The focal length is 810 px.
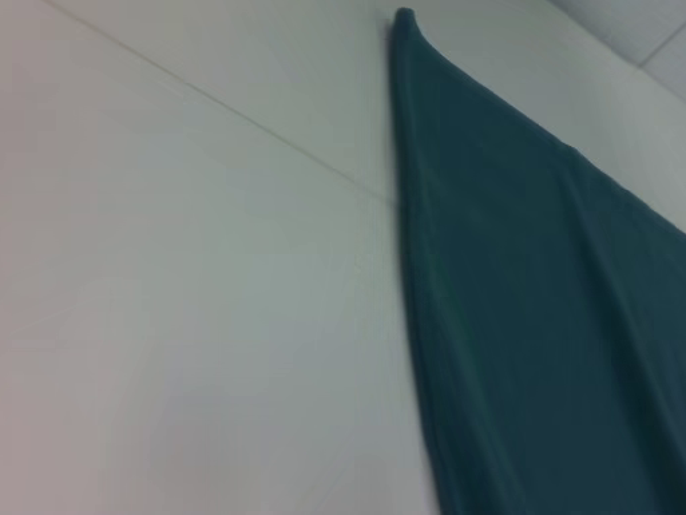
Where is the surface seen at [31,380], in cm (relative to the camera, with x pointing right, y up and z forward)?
(-8.2, -3.2, 21.7)

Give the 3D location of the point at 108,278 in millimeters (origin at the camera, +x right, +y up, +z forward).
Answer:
(-73, -7, 256)

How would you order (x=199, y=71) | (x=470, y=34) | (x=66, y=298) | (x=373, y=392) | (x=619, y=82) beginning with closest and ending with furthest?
(x=66, y=298) < (x=373, y=392) < (x=199, y=71) < (x=470, y=34) < (x=619, y=82)

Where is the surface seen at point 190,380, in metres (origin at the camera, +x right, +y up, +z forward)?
(-0.047, -0.038, 0.251)

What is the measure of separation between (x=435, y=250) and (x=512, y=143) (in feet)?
0.629

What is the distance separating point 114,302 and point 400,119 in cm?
25.6

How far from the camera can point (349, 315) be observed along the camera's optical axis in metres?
0.323

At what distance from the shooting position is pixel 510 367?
0.370m

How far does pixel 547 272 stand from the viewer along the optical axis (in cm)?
46.2

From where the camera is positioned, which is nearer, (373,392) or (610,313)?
(373,392)

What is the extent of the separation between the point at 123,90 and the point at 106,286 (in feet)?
0.340

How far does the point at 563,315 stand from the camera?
439mm

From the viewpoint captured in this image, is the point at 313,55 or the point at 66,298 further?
the point at 313,55

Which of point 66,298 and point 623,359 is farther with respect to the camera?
point 623,359

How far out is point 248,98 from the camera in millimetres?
379

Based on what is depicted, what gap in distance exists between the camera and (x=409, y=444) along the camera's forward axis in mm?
297

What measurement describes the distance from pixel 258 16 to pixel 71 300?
0.815 ft

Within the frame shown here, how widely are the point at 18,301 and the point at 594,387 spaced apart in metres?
0.286

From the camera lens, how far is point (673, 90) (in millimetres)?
1027

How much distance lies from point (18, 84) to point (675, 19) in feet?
2.839

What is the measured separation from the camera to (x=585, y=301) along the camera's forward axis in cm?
46.8

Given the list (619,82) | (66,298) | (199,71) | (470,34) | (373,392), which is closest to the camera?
(66,298)

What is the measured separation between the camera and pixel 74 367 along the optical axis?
0.749ft
